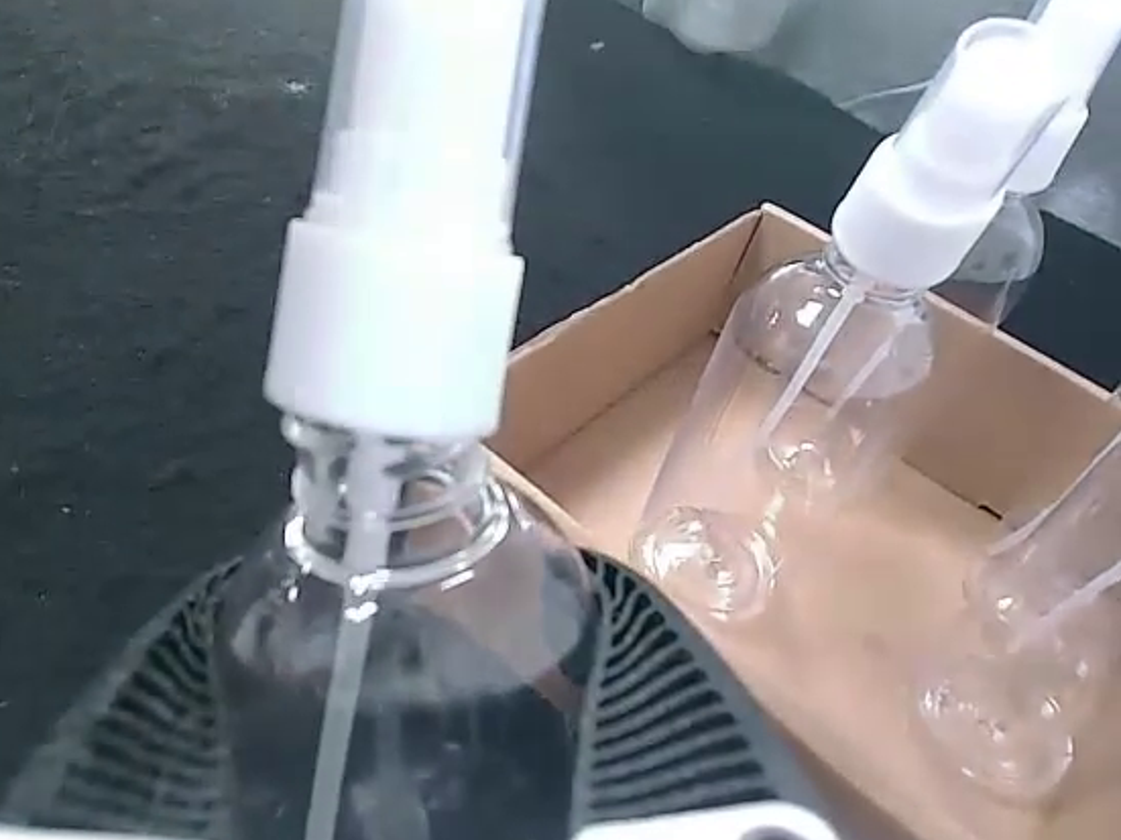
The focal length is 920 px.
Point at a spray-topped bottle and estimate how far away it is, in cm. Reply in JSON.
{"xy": [802, 409], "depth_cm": 18.2}
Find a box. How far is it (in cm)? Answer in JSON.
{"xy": [599, 387], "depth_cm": 26.7}
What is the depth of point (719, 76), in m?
0.425
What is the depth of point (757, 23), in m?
0.427
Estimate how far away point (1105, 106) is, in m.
0.372
